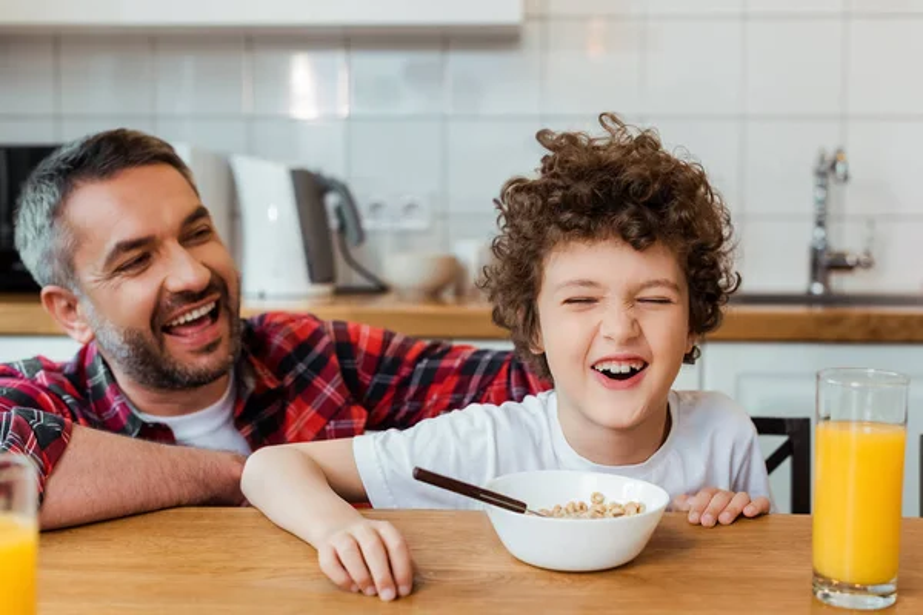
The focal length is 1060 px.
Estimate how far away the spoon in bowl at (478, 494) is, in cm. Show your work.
Edge pixels: (412, 472), (544, 515)
Physical size ≈ 11.9 cm
Size in the image = √((544 - 412)² + (515 - 472)²) = 139 px
Distance = focal length · physical size / size in the image = 1060 · 11.9 / 139 = 90.7 cm
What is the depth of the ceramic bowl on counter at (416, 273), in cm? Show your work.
Edge pixels: (383, 273), (458, 273)
Physical size ≈ 17.9 cm
Size in the image = 458 - 383 = 75 px
Distance = focal length · physical size / size in the image = 1060 · 17.9 / 75 = 253.0 cm
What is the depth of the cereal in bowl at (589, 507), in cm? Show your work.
Edge pixels: (533, 511), (643, 511)
Physical size ≈ 10.0 cm
Size in the image = 643 - 533 = 110 px
Distance = focal length · physical size / size in the image = 1060 · 10.0 / 110 = 96.4 cm
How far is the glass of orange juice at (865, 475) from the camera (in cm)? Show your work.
Edge pixels: (862, 368), (853, 608)
Physical size ≈ 18.2 cm
Size in the image = √((862 - 853)² + (608 - 368)²) = 240 px
Distance = focal length · physical size / size in the image = 1060 · 18.2 / 240 = 80.4 cm
